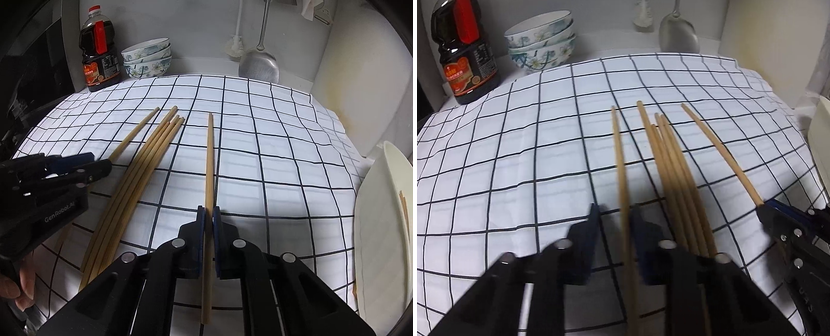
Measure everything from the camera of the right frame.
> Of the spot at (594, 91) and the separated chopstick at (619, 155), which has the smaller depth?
separated chopstick at (619, 155)
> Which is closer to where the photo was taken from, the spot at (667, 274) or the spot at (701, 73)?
spot at (667, 274)
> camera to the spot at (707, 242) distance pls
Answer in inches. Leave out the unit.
4.5
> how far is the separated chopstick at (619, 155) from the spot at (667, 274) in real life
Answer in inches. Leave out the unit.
4.4
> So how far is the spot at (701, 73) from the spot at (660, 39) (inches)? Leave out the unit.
4.2
